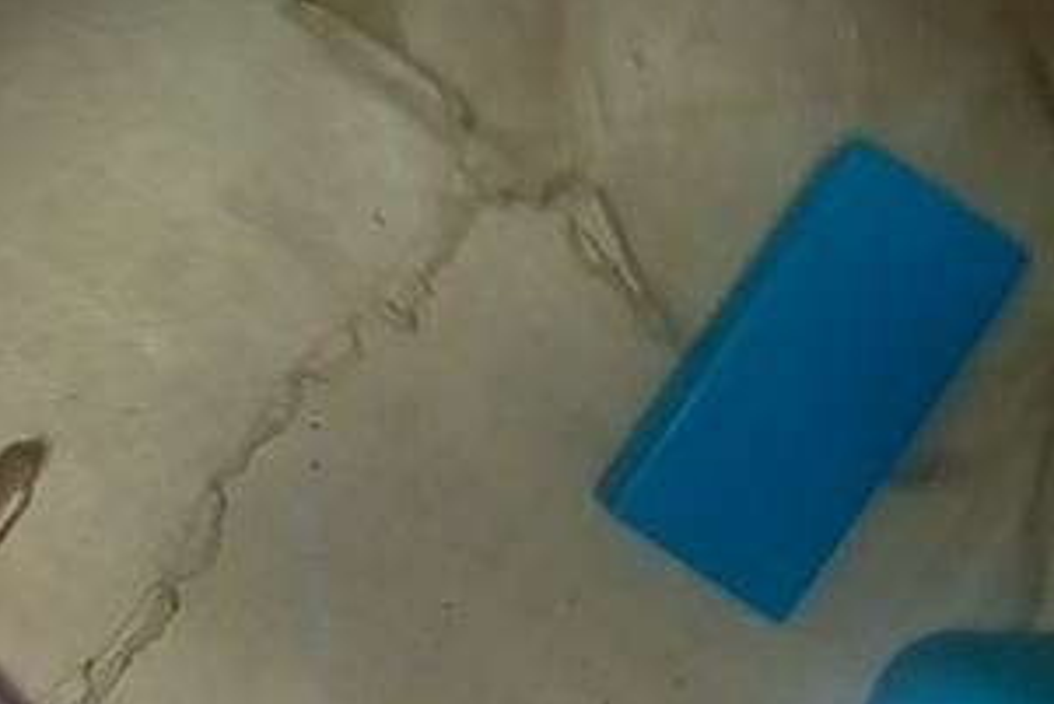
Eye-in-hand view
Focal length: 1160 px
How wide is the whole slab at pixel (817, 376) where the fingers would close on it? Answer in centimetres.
About 3.0 cm, judging by the image.
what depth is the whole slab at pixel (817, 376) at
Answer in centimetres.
Somewhere near 15.2 cm.
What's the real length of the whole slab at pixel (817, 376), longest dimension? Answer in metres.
It's 0.060 m long.
